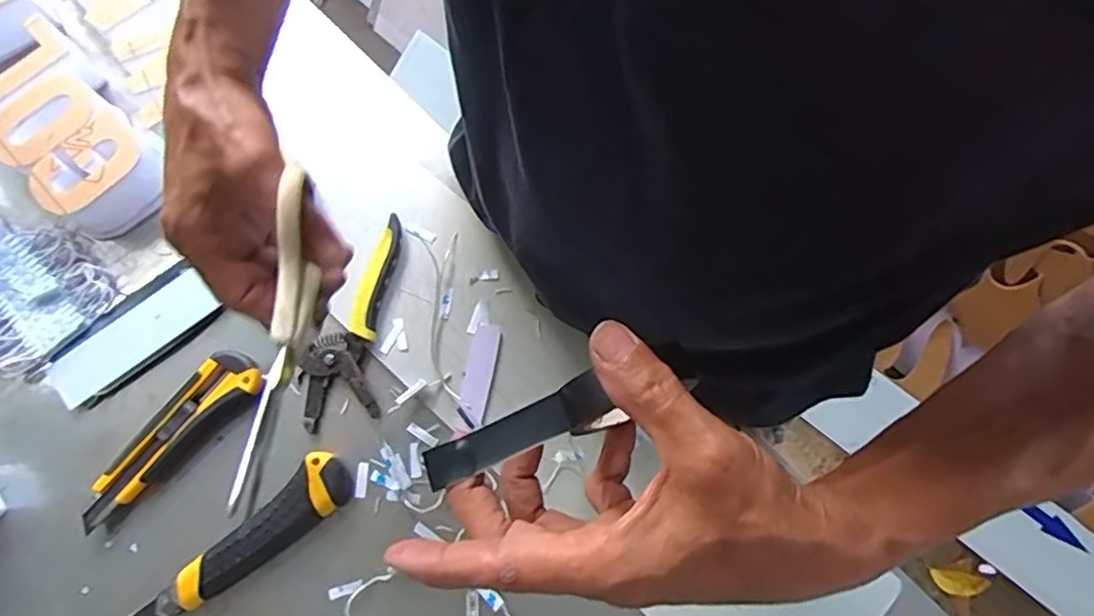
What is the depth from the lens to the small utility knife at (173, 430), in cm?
47.8
